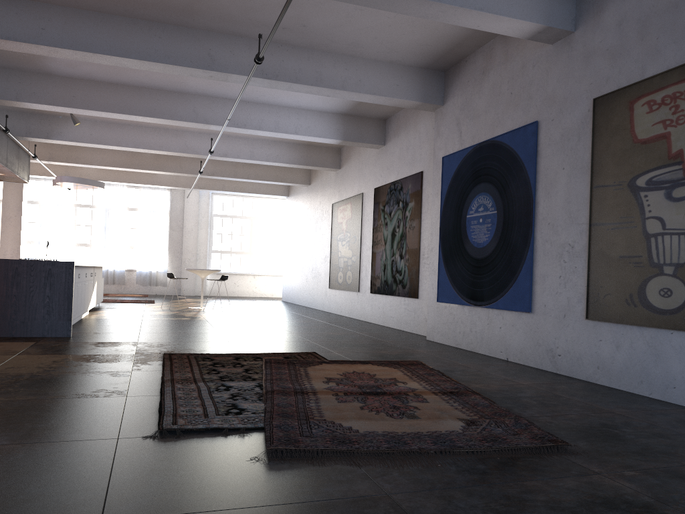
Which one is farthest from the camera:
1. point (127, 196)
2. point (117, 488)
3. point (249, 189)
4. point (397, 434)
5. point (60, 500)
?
point (127, 196)

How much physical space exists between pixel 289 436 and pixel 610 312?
11.3 ft

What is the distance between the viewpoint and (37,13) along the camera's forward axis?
22.7ft

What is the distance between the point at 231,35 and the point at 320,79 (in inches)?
50.2

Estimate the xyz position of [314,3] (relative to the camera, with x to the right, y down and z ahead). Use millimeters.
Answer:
(-599, -3004, 6670)

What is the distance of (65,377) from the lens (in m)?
4.82

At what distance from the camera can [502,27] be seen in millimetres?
5966

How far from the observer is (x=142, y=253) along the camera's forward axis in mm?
20575

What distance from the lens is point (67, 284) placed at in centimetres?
753

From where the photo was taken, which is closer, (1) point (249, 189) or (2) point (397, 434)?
(2) point (397, 434)

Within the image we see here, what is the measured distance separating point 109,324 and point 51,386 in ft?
17.4

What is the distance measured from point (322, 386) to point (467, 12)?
12.3 ft

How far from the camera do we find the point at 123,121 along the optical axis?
1241cm

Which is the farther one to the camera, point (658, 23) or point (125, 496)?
point (658, 23)

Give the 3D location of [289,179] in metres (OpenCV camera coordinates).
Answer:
(-2.20, -2.57, 16.76)

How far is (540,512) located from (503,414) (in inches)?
61.2

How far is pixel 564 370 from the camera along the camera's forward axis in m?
5.94

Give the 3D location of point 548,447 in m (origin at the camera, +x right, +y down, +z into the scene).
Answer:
(0.98, 0.96, 3.20)

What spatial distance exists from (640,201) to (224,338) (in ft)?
17.8

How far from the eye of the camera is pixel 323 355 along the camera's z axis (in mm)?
6697

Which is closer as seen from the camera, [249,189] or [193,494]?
[193,494]

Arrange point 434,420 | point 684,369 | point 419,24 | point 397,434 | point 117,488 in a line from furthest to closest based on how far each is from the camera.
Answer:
1. point 419,24
2. point 684,369
3. point 434,420
4. point 397,434
5. point 117,488

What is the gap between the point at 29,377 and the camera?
4.76m
